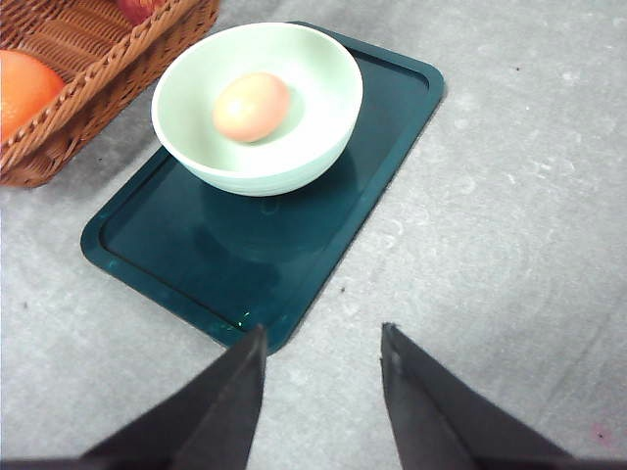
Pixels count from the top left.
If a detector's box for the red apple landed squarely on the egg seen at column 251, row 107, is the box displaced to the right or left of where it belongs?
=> Right
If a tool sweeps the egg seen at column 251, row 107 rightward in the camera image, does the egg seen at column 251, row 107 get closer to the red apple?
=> No
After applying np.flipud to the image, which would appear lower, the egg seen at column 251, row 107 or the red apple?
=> The red apple
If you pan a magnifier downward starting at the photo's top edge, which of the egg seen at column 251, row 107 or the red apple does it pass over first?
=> The red apple
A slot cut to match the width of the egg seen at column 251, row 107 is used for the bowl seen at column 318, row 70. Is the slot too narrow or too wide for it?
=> Too narrow
